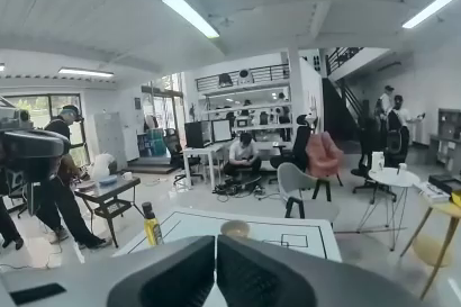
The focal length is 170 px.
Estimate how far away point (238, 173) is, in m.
3.131
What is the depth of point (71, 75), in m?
3.445
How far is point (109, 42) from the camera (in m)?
2.400
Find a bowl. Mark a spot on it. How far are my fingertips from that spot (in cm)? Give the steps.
Where the fingertips would meet: at (204, 232), depth ≈ 10.7 cm
Bowl: at (236, 227), depth ≈ 66.7 cm
Ahead = object depth - fingertip depth = 66.7 - 10.7 = 56.0 cm
Right of the fingertips ≈ 9.7 cm
Down from the fingertips ≈ 25.9 cm
Straight-line distance = √(ahead² + right² + down²) = √(56.0² + 9.7² + 25.9²) = 62.5 cm
